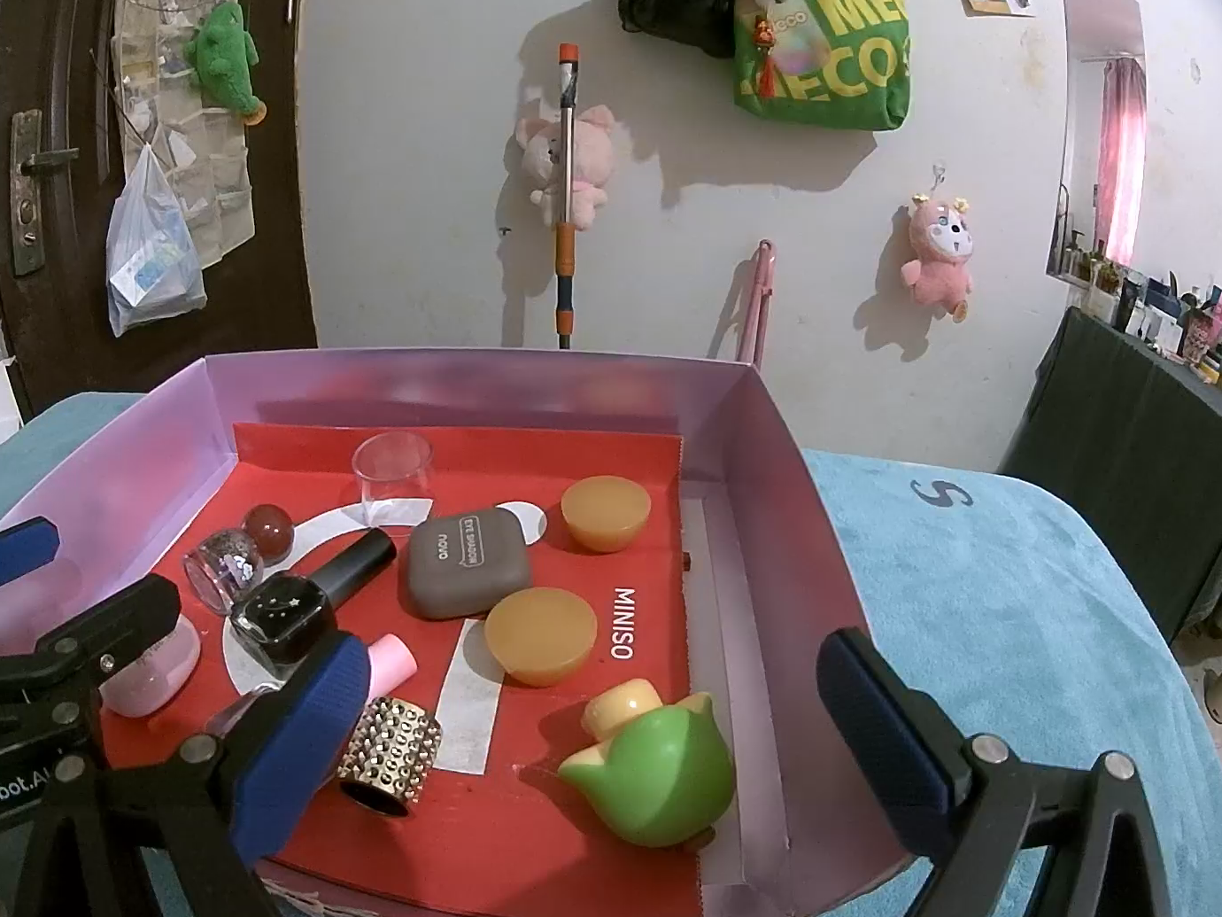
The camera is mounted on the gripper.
Is the green tulip-shaped toy seen at x=656, y=777's pixel column index in the image lower than the black polish bottle seen at x=287, y=613's? no
An arm moving in from the image's left side grabs the first object it reaches horizontally. Which is it, the green tulip-shaped toy seen at x=656, y=777 or the black polish bottle seen at x=287, y=613? the black polish bottle
If something struck the frog toy seen at x=223, y=81 on its left as seen in the photo, would the frog toy seen at x=223, y=81 move toward the middle or the edge of the frame? the middle
Suppose the image is mirrored top-to-bottom; is the green tulip-shaped toy seen at x=656, y=777 then positioned lower in it than the frog toy seen at x=223, y=81? no
